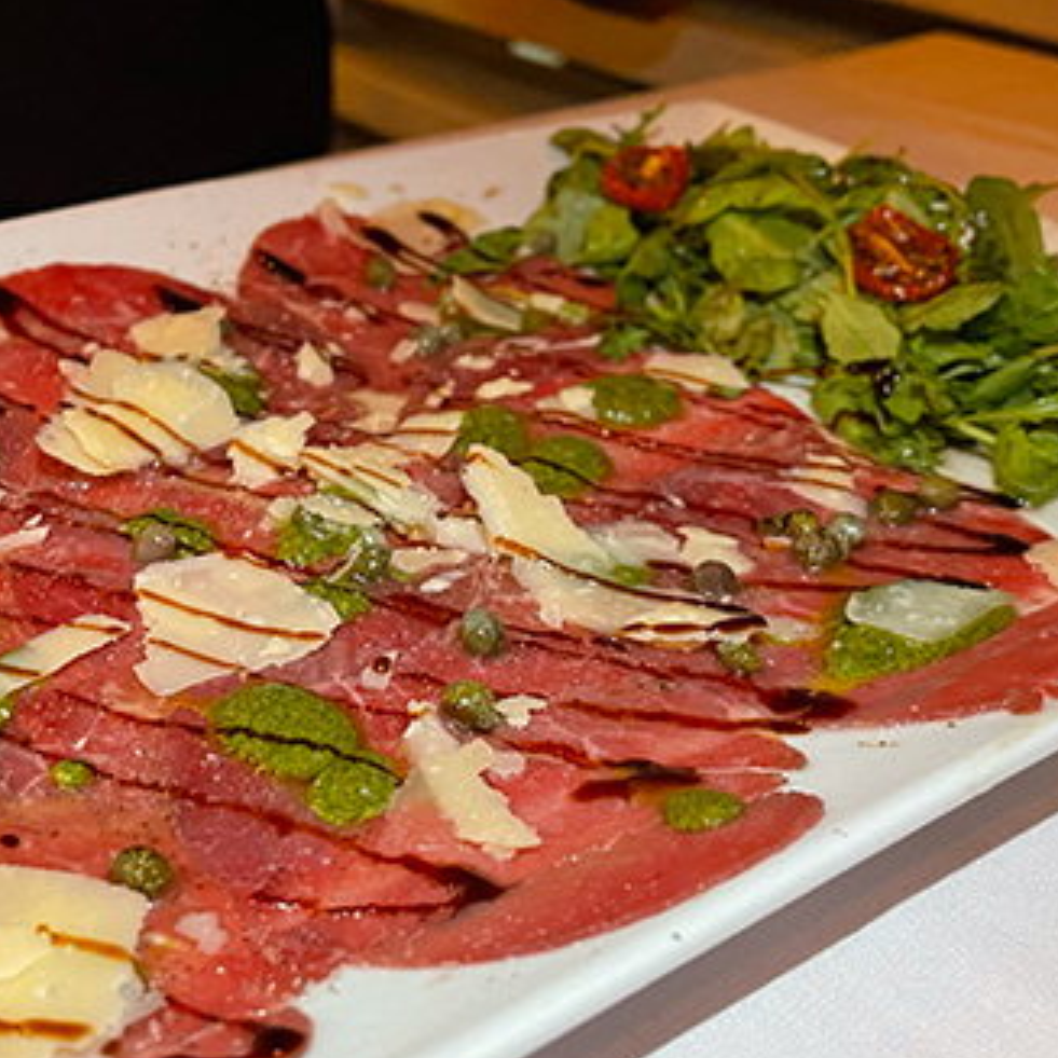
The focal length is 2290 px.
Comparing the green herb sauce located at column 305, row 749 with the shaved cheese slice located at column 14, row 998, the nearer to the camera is the shaved cheese slice.
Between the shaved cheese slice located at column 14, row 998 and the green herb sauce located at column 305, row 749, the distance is 7.2 centimeters.
